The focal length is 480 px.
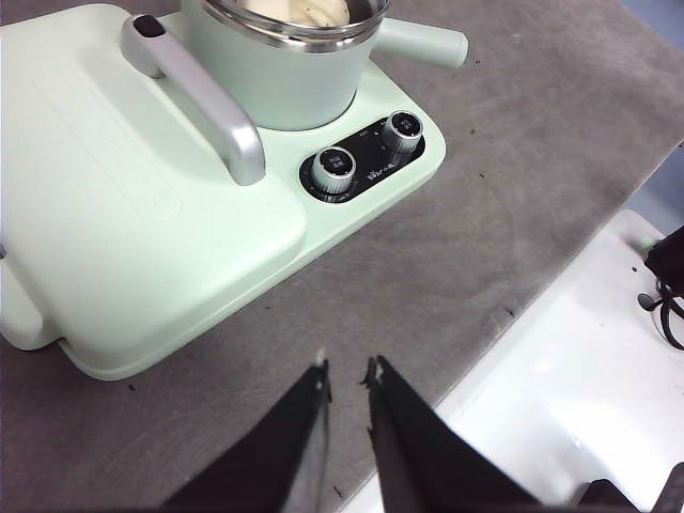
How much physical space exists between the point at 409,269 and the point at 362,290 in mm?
51

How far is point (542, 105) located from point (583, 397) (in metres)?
0.368

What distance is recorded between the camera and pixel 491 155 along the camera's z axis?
1.770 ft

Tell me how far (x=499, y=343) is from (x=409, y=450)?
1.187 feet

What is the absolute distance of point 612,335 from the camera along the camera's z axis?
0.452 meters

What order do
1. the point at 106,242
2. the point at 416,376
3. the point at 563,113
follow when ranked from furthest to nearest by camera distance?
the point at 563,113 → the point at 416,376 → the point at 106,242

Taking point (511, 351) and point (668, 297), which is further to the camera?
point (668, 297)

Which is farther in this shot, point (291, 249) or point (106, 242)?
point (291, 249)

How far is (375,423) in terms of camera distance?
0.112 metres

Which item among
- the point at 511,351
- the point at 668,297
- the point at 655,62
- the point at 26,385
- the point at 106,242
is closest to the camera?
the point at 106,242

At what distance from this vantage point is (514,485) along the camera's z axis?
0.071 meters

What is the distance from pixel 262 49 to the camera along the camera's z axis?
0.333 metres

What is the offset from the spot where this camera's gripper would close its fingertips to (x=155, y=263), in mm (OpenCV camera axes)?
(-115, -26, 162)

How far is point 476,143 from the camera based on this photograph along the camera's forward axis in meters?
0.542

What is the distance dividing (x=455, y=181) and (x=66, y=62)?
1.159ft

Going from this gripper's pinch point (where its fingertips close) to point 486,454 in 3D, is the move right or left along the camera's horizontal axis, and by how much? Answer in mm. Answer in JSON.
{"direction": "right", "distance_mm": 102}

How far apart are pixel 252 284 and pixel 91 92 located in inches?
6.80

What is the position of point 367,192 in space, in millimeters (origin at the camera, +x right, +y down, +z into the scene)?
(14, -51, 388)

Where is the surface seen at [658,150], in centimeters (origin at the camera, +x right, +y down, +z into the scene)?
(39.7, -13.8, 62.7)

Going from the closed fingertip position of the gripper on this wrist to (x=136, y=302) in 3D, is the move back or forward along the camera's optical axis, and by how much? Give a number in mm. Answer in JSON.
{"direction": "forward", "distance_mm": 150}

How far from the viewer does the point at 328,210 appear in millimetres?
372

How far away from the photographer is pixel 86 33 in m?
0.354

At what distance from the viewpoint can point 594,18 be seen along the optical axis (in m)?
0.750

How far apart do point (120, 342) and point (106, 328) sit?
0.011 m

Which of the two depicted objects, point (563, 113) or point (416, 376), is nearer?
point (416, 376)

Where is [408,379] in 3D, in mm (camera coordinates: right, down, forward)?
(46, 97, 382)

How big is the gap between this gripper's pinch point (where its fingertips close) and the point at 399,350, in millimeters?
276
